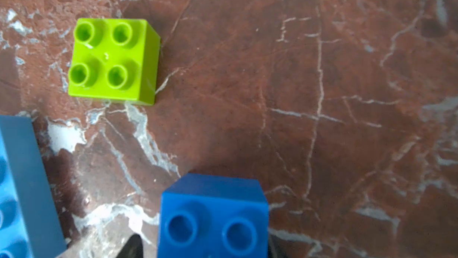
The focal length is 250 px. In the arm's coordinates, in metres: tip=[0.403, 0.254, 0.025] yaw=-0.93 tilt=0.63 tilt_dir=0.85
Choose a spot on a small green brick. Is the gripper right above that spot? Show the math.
Small green brick: pixel (114, 59)
Where the gripper would land: (201, 245)
Error right in the image ~ -0.036 m
Error up in the image ~ 0.067 m
Image right, in the arm's axes = (cos(yaw), sin(yaw)) = (cos(-0.93), sin(-0.93)) = (0.598, -0.802)
Image up, in the arm's axes = (-sin(yaw), cos(yaw)) = (0.802, 0.598)
Move = error right * image right + error up * image up = -0.036 * (0.598, -0.802) + 0.067 * (0.802, 0.598) = (0.032, 0.069) m
New position = tip + move = (0.403, 0.254) + (0.032, 0.069) = (0.435, 0.323) m
Length of the move = sqrt(0.032**2 + 0.069**2) = 0.076 m
Lined up (within 0.02 m)? 0.076 >= 0.02, so no
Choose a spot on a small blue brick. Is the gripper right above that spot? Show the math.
Small blue brick: pixel (214, 248)
Where the gripper would land: (201, 245)
Error right in the image ~ 0.007 m
Error up in the image ~ 0.007 m
Image right, in the arm's axes = (cos(yaw), sin(yaw)) = (cos(-0.93), sin(-0.93)) = (0.598, -0.802)
Image up, in the arm's axes = (-sin(yaw), cos(yaw)) = (0.802, 0.598)
Move = error right * image right + error up * image up = 0.007 * (0.598, -0.802) + 0.007 * (0.802, 0.598) = (0.010, -0.001) m
New position = tip + move = (0.403, 0.254) + (0.010, -0.001) = (0.413, 0.253) m
Length of the move = sqrt(0.010**2 + (-0.001)**2) = 0.010 m
Lined up (within 0.02 m)? 0.010 < 0.02, so yes
